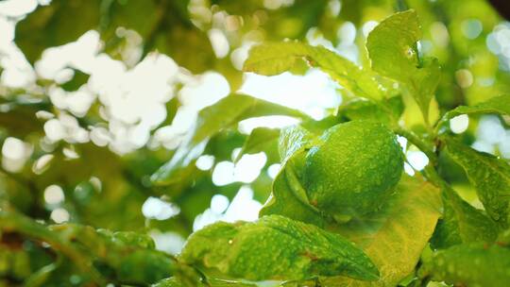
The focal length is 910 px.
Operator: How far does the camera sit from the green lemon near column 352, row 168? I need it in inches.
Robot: around 20.1 in
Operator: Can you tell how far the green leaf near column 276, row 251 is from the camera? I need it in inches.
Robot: around 17.1 in
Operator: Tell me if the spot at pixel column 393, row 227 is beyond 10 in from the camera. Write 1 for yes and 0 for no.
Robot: 1
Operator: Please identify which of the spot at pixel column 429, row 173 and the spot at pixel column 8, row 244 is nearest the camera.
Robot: the spot at pixel column 8, row 244
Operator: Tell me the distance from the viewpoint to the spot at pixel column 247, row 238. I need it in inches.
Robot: around 17.2 in
